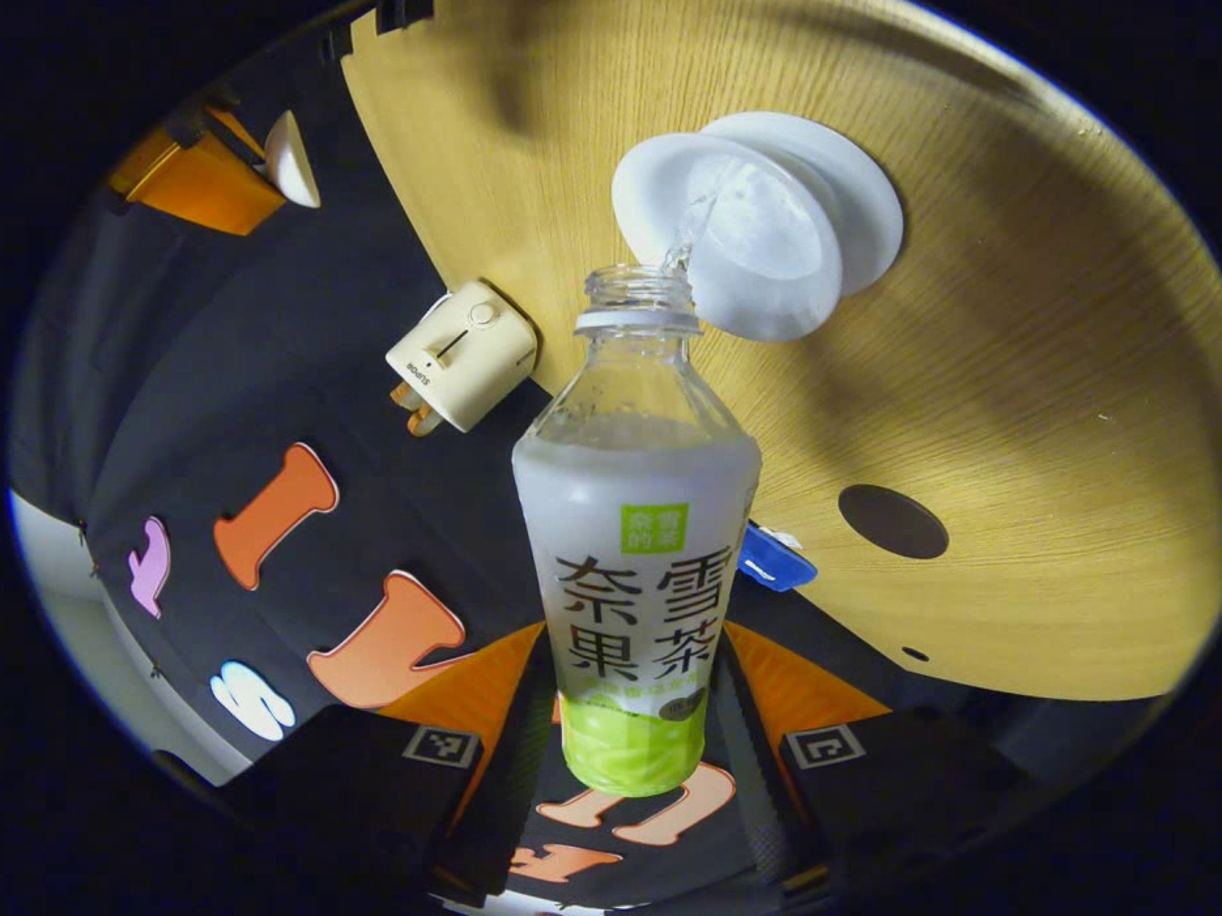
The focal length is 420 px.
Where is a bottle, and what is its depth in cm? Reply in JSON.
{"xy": [634, 450], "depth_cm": 8.0}
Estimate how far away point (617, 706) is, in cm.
9.8
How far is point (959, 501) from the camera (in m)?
0.21
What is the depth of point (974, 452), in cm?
17.3
